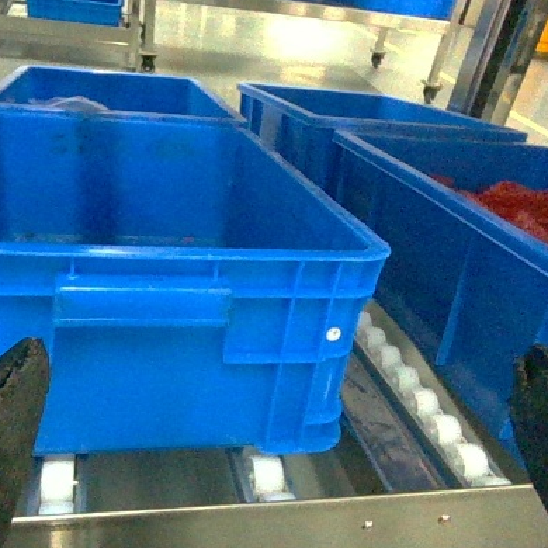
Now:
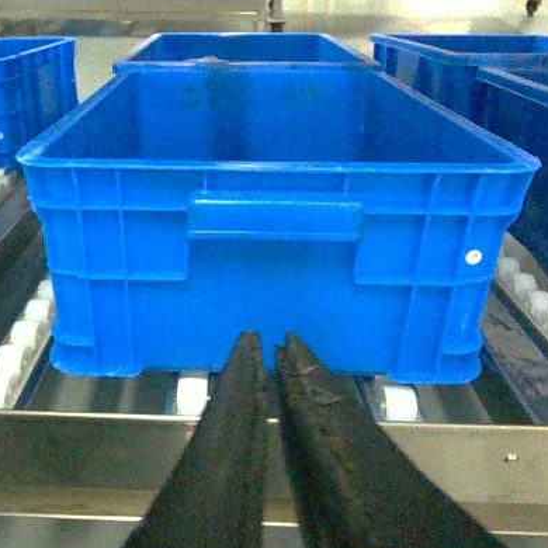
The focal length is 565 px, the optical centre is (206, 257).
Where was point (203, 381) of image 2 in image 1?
[69, 465]
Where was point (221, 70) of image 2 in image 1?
[91, 118]
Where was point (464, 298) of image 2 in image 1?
[325, 372]
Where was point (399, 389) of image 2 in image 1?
[267, 460]
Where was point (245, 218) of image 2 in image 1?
[114, 305]
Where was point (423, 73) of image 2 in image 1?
[285, 129]
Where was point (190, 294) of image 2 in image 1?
[55, 378]
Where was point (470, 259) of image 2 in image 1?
[330, 336]
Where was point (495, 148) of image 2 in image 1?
[352, 229]
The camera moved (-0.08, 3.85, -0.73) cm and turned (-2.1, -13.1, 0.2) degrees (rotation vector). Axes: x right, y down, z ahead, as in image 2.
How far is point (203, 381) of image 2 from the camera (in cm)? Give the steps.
In image 1: (69, 465)
Lens distortion: small
Corrected for the turn = (69, 465) rotated by (2.1, 13.1, -0.2) degrees = (202, 437)
Shift in y = 437 - 381 = 56 px
Pixels from centre = 437 - 257 = 180 px
Depth = (focal length * move down - pixels from centre * move ahead) / shift = (565 * 3.85 - 180 * (-0.73)) / 56 = (2175.25 - (-131.4)) / 56 = 2306.65 / 56 = 41.2 cm
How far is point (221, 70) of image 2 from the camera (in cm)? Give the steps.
In image 1: (91, 118)
Lens distortion: small
Corrected for the turn = (91, 118) rotated by (2.1, 13.1, -0.2) degrees = (221, 99)
Shift in y = 99 - 70 = 29 px
Pixels from centre = 99 - 257 = -158 px
Depth = (focal length * move down - pixels from centre * move ahead) / shift = (565 * 3.85 - (-158) * (-0.73)) / 29 = (2175.25 - 115.34) / 29 = 2059.91 / 29 = 71.0 cm
